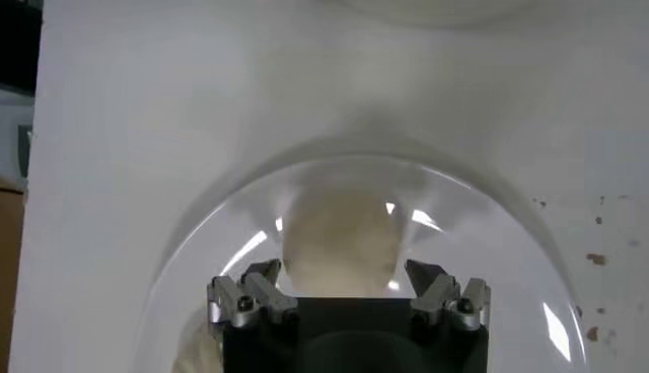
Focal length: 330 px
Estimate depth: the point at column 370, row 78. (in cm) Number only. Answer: 25.4
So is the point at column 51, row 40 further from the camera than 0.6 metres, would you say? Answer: No
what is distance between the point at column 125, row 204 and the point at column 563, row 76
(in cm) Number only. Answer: 35.1
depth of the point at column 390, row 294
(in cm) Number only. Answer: 24.7
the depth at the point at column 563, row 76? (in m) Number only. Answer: 0.253
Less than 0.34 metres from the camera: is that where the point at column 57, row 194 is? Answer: Yes
